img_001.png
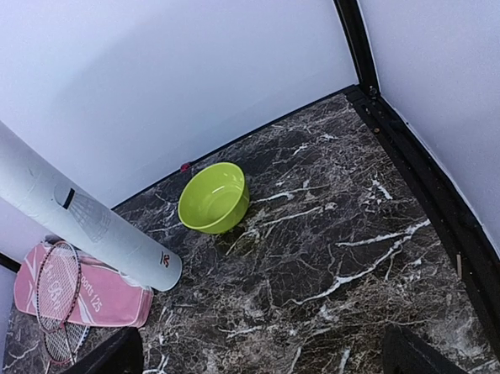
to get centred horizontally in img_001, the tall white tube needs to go right.
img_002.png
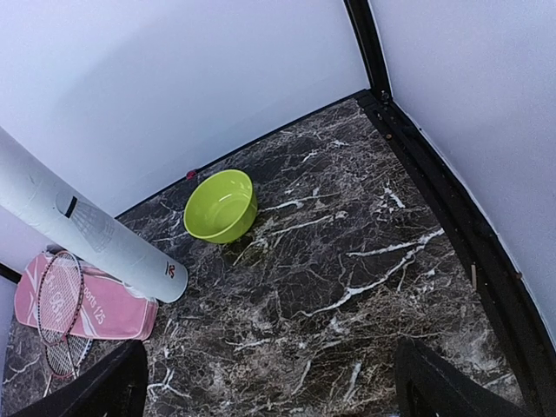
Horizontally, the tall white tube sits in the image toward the left.
